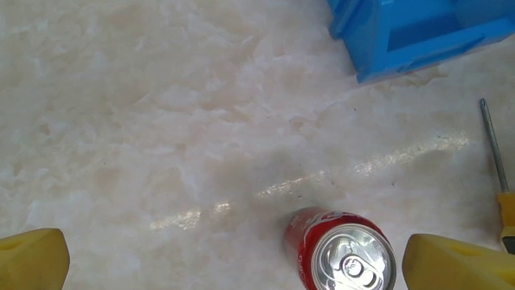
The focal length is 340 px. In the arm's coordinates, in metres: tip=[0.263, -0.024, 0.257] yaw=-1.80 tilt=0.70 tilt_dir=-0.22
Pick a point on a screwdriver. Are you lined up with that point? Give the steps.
Screwdriver: pixel (499, 174)
Where the gripper would land if lowered straight down: (236, 221)
Error right in the image ≈ 0.262 m
Error up in the image ≈ 0.046 m
Image right, in the arm's axes = (cos(yaw), sin(yaw)) = (cos(-1.80), sin(-1.80)) = (-0.227, -0.974)
Image up, in the arm's axes = (-sin(yaw), cos(yaw)) = (0.974, -0.227)
Move = error right * image right + error up * image up = 0.262 * (-0.227, -0.974) + 0.046 * (0.974, -0.227) = (-0.015, -0.266) m
Target = tip + move = (0.263, -0.024) + (-0.015, -0.266) = (0.248, -0.290) m
Length of the move = sqrt((-0.015)^2 + (-0.266)^2) = 0.266 m
Lined up (within 0.02 m)? 0.266 >= 0.02, so no
